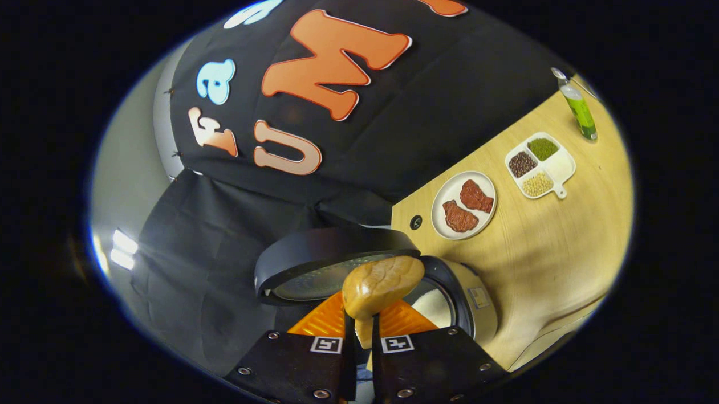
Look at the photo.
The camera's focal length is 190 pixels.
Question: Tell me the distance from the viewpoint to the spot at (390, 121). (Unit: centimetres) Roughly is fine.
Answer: 49

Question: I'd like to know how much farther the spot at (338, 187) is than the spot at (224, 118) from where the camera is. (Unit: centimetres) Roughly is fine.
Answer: 34

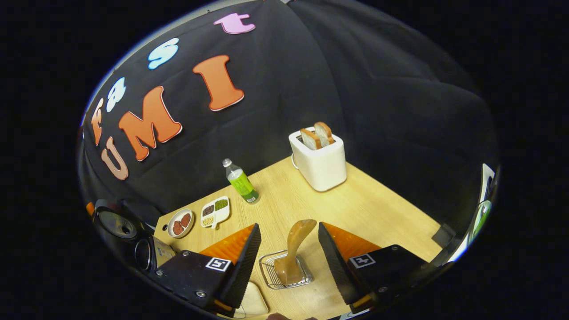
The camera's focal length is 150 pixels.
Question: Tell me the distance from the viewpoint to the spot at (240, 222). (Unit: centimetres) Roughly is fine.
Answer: 45

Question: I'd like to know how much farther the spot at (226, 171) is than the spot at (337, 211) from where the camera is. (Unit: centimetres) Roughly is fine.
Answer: 9

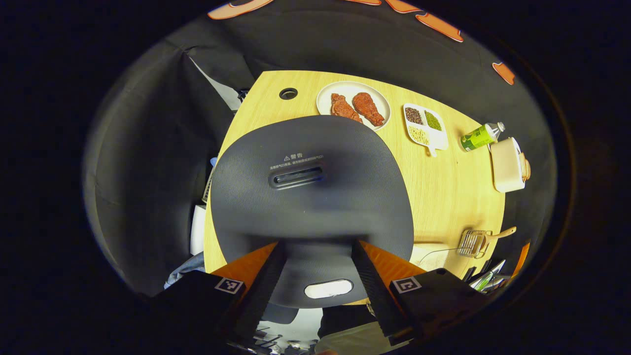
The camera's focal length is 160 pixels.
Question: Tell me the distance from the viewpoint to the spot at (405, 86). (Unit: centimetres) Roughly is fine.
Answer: 39

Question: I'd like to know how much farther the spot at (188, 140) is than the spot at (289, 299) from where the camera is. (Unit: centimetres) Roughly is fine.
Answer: 46

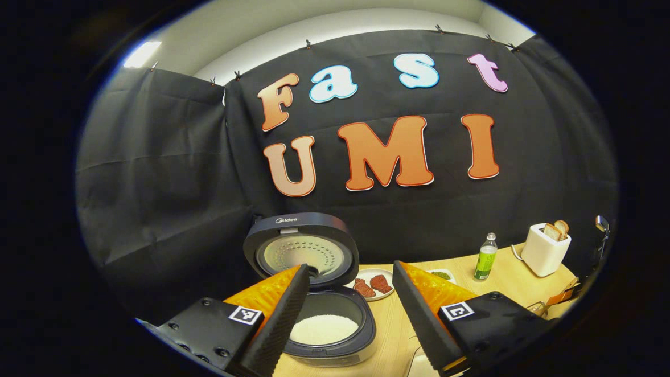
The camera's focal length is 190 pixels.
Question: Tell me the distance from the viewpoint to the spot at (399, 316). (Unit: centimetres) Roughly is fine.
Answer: 36

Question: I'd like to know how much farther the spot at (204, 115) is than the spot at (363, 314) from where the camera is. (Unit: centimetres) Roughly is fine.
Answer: 49

